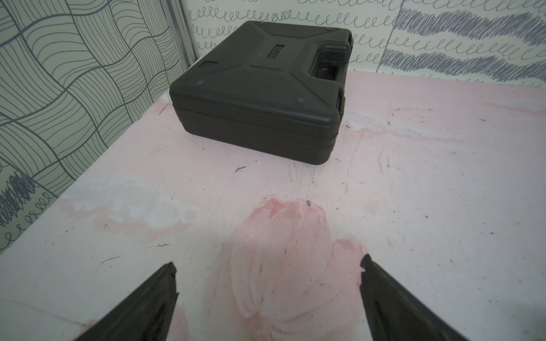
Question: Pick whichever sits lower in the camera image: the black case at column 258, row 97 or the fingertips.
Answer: the fingertips

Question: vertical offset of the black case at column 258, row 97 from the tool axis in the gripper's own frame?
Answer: 6.0 centimetres up

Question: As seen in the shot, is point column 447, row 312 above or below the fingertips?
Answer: below

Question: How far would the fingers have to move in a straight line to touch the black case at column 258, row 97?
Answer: 14.6 centimetres

